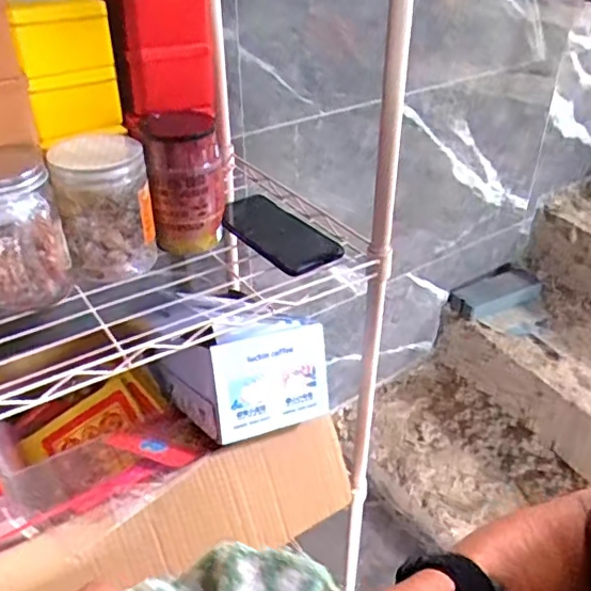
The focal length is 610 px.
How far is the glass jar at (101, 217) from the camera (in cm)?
60.7
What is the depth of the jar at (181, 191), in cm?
63.5
